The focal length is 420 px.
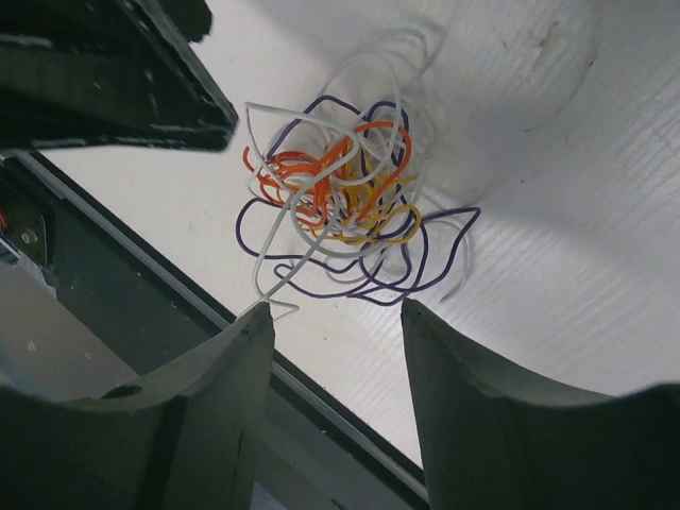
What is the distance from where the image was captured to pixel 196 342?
1.085 ft

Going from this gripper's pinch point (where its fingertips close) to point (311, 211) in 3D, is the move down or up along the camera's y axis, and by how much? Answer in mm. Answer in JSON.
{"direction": "up", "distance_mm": 41}

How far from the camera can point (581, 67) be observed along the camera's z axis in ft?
0.462

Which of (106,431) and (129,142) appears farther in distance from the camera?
(129,142)

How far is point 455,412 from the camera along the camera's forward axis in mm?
82

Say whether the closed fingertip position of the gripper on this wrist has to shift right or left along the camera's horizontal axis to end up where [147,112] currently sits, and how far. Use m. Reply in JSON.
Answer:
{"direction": "left", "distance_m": 0.045}

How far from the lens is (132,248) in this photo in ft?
1.069

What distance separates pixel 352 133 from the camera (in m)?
0.178

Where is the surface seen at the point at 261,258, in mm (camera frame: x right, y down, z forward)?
(-49, -1, 257)

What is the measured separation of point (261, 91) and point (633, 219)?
0.564ft

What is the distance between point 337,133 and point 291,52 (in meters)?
0.042

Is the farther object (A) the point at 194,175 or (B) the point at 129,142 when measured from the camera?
(A) the point at 194,175

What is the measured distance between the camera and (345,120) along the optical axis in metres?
0.191

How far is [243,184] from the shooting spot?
9.37 inches

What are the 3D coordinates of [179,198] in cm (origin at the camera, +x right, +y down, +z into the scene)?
(-10.6, -4.1, 27.0)

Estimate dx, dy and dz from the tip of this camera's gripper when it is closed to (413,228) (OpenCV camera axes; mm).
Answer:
(36, -33, 47)

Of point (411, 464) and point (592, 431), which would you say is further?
point (411, 464)

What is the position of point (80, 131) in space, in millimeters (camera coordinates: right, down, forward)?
(-60, -30, 95)

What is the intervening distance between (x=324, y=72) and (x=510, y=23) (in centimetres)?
7.9

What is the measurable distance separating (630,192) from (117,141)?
16.8cm

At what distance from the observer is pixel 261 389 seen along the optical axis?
124 millimetres

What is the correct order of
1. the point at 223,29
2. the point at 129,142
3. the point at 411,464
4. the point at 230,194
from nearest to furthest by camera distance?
the point at 129,142
the point at 223,29
the point at 230,194
the point at 411,464

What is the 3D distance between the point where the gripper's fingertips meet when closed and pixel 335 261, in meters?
0.082

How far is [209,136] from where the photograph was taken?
0.110 m

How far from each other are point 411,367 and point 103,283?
32.7 centimetres

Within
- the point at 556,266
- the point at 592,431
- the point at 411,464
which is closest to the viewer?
the point at 592,431
